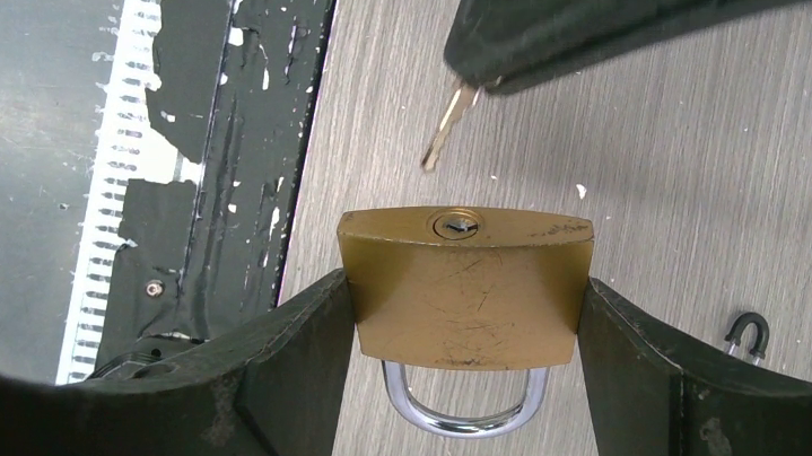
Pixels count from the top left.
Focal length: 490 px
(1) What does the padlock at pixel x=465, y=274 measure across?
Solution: Best guess: 6.5 cm.
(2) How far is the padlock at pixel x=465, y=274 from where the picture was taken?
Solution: Roughly 12.7 cm from the viewpoint.
